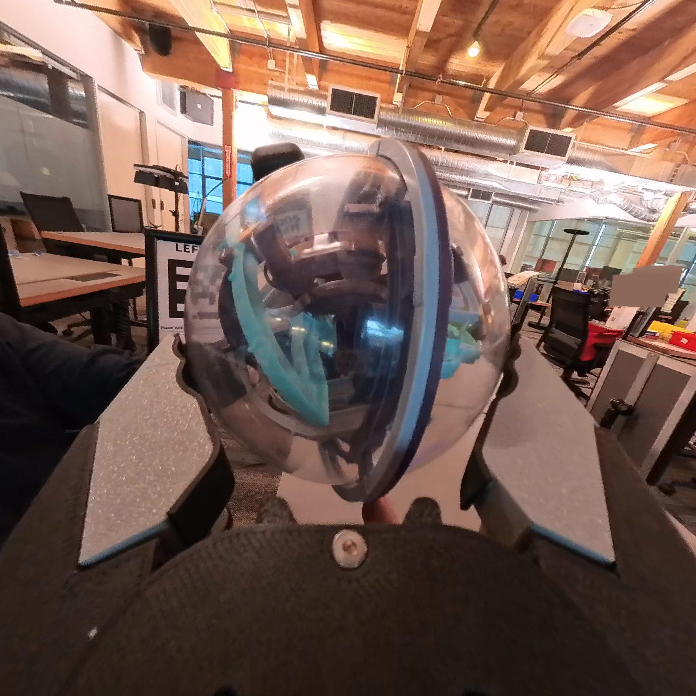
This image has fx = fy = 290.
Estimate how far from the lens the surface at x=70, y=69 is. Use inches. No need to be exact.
roughly 133 in
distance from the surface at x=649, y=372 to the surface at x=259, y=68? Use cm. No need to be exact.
roughly 588 cm
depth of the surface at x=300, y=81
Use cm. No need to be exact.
roughly 418 cm
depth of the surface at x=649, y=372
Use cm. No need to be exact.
roughly 74 cm
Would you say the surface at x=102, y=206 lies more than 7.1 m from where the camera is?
no
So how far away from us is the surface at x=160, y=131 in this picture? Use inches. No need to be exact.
roughly 195 in
